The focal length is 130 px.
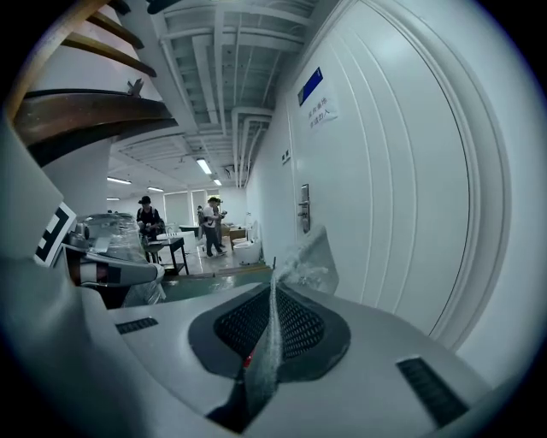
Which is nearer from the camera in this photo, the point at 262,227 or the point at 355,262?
the point at 355,262

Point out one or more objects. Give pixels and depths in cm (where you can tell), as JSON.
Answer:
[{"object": "bag", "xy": [307, 262]}, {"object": "table", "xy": [173, 242], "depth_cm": 185.0}]

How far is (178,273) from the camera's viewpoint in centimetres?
183.0

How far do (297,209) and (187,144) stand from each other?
2834 mm

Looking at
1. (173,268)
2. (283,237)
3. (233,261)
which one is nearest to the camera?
(283,237)

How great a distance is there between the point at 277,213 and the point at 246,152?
205.9 cm

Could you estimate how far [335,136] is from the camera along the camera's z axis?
0.52 metres

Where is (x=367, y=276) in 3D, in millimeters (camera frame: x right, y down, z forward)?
(380, 228, 436)

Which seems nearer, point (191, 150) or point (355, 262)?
point (355, 262)

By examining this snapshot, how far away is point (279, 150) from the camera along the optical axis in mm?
1290

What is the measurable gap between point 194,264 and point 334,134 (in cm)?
368.3

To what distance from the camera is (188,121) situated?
1.36 meters

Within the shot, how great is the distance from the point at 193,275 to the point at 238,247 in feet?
3.94

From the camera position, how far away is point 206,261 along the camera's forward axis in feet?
10.45

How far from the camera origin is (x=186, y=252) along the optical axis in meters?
3.81

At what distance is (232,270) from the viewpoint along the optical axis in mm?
2321

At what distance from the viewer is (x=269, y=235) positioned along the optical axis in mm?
2126

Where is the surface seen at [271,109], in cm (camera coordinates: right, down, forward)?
(-3.0, -140.5, 132.5)
